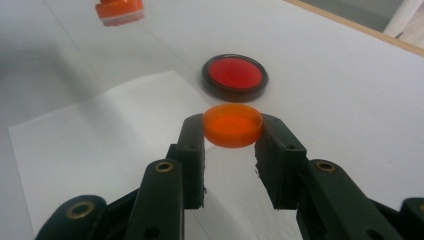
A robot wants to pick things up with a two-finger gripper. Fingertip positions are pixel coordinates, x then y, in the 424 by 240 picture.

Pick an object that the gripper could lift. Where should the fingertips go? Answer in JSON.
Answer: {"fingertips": [[192, 72], [276, 87]]}

